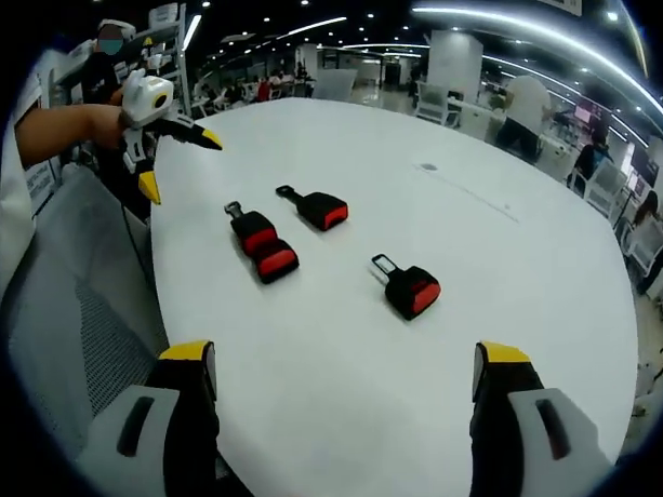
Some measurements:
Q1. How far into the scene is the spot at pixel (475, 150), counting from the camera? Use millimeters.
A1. Roughly 753 mm

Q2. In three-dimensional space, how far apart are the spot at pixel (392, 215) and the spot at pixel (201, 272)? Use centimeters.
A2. Roughly 31.6 cm

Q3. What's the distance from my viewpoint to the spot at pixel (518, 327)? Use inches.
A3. Roughly 8.4 in

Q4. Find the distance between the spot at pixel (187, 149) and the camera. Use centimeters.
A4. Roughly 74.2 cm

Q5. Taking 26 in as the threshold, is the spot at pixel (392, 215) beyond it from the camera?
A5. No

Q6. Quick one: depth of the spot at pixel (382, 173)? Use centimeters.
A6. Roughly 50.7 cm

